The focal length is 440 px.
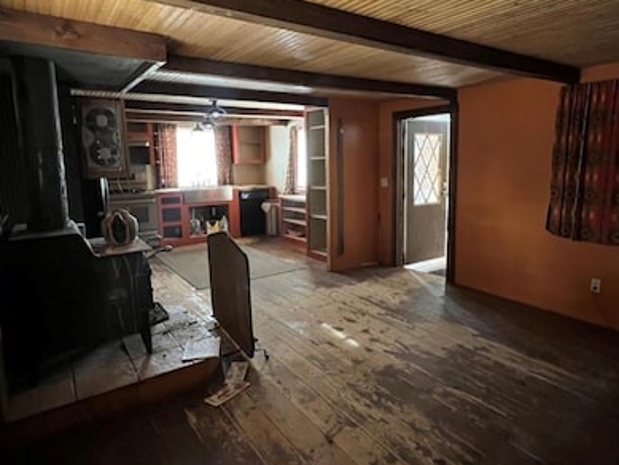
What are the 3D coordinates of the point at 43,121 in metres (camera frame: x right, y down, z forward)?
(-1.51, -0.63, 2.67)

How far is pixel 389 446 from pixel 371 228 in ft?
12.6

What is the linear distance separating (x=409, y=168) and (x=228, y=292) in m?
3.17

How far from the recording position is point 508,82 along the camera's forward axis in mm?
3895

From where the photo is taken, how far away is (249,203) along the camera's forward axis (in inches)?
316

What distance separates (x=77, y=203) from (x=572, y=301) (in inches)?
172

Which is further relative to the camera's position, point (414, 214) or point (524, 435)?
point (414, 214)

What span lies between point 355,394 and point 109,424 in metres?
1.34

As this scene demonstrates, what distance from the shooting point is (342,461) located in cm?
200

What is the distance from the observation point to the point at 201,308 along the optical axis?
4.14m

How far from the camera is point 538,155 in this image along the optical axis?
3.72 metres

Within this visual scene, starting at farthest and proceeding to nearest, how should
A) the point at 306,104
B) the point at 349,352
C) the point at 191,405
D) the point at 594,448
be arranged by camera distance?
the point at 306,104 → the point at 349,352 → the point at 191,405 → the point at 594,448

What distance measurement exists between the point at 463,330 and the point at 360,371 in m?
1.09

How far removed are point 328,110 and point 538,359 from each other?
353cm

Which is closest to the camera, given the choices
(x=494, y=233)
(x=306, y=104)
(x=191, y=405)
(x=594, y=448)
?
(x=594, y=448)

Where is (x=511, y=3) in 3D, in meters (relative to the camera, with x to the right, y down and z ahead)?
(0.96, -1.08, 2.02)

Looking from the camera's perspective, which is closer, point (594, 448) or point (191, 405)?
point (594, 448)

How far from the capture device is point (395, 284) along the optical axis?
15.7 feet

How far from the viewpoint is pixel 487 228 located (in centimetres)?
426

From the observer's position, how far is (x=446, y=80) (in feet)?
12.9

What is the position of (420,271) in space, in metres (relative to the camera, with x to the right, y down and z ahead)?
(1.38, 0.48, 5.29)

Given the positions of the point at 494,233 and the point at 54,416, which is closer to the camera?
the point at 54,416

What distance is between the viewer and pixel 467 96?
14.1 ft
